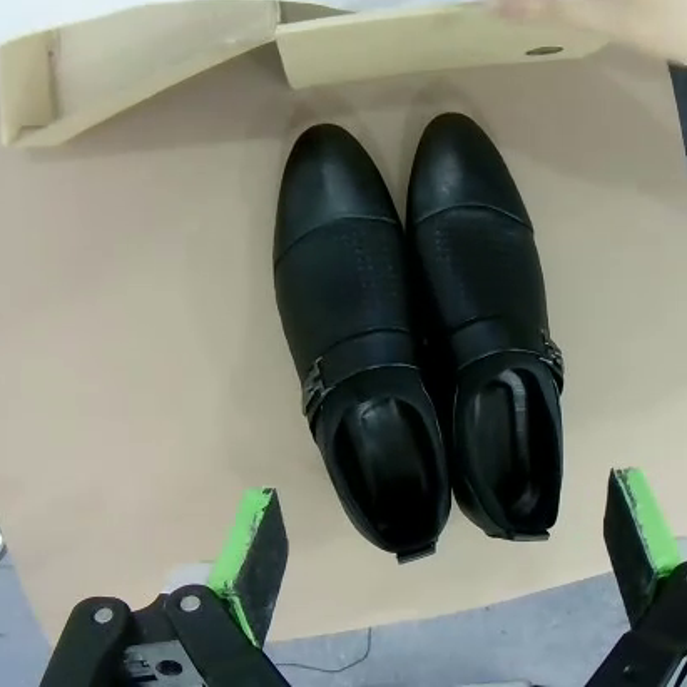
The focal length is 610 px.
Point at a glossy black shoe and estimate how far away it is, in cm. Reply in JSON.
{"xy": [493, 360], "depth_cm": 31.1}
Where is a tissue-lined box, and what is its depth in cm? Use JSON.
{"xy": [67, 77], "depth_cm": 38.1}
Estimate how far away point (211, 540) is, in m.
0.414
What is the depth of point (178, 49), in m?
0.380
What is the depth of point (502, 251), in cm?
34.4
